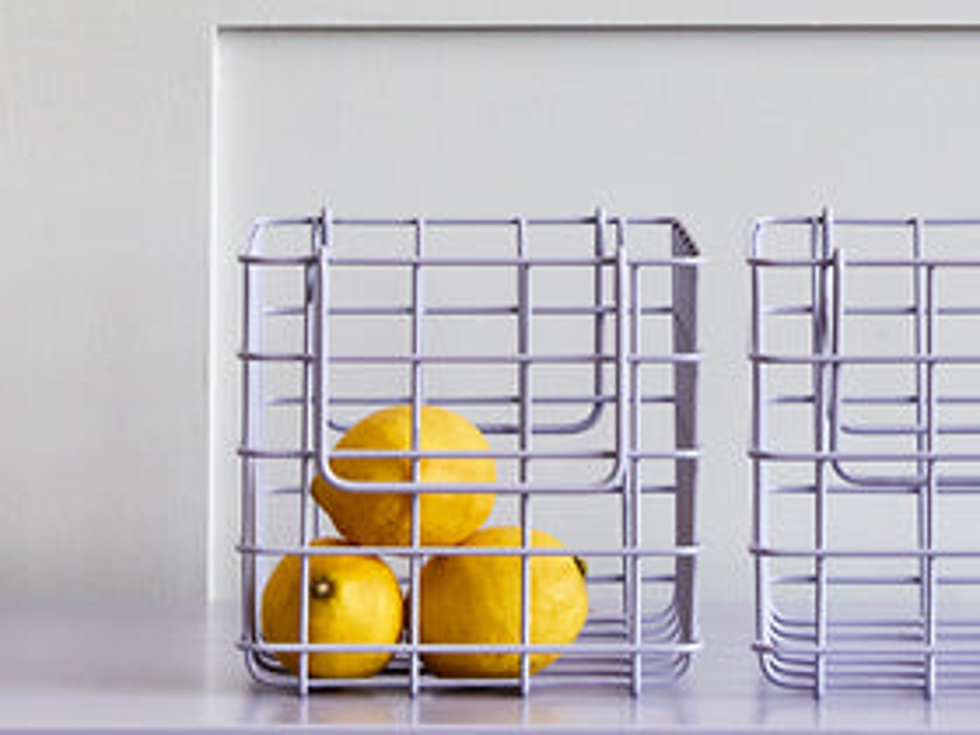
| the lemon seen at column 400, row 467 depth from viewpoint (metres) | 1.7 |
